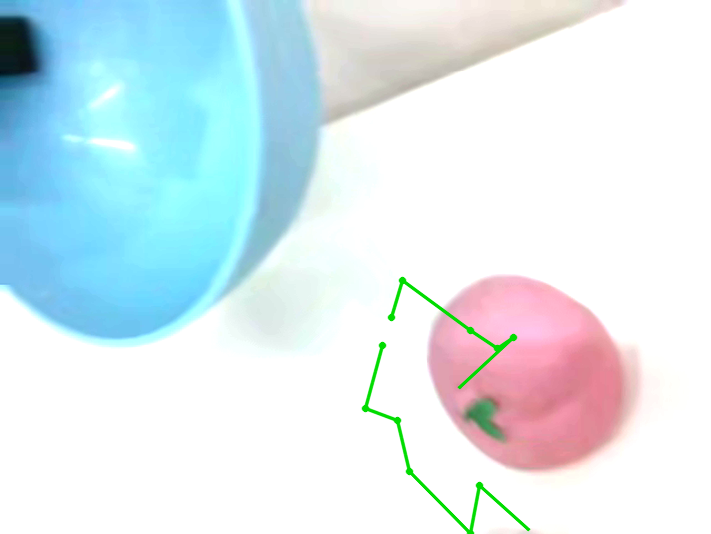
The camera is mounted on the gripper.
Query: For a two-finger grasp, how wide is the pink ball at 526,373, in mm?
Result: 69
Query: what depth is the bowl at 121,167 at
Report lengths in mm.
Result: 277
